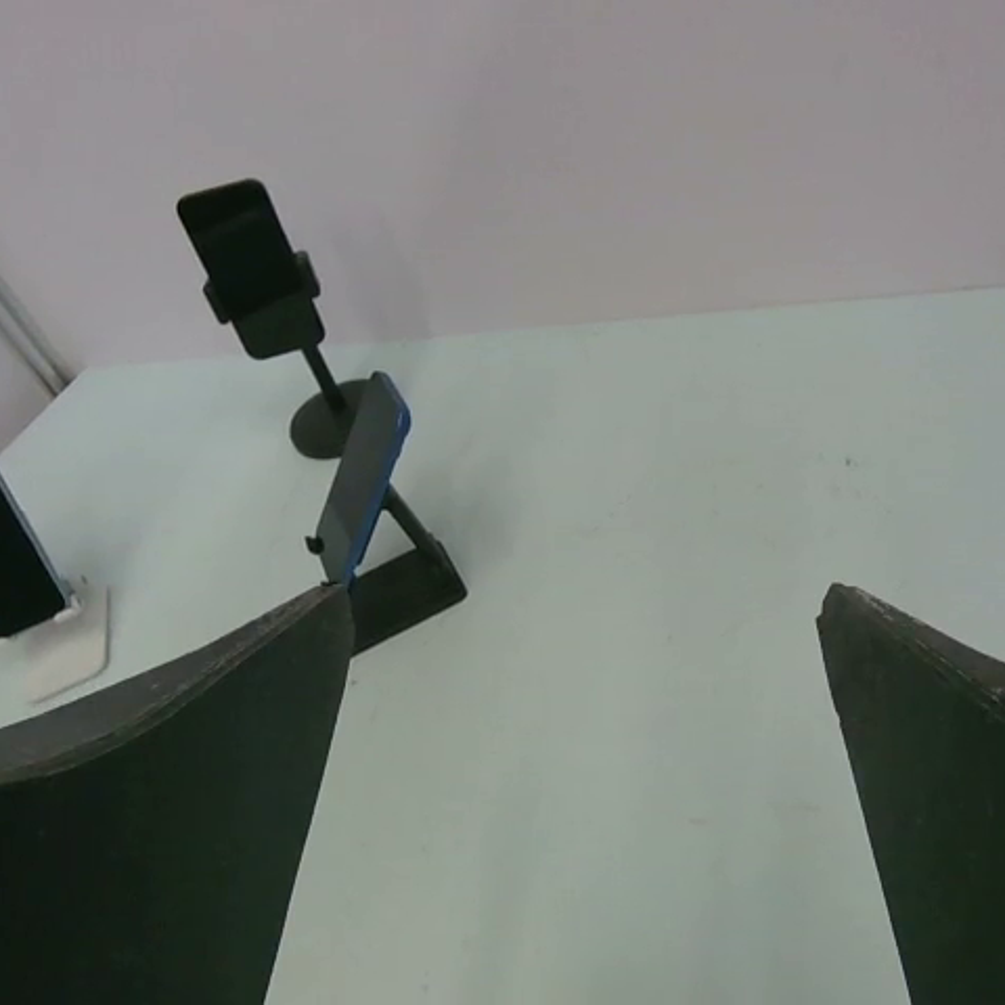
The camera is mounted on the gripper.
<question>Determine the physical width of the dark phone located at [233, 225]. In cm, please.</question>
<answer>Approx. 7.2 centimetres</answer>
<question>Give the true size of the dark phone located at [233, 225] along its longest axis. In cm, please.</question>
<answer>Approx. 13.9 centimetres</answer>
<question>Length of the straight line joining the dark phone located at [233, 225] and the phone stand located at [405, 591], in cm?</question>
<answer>Approx. 31.8 centimetres</answer>
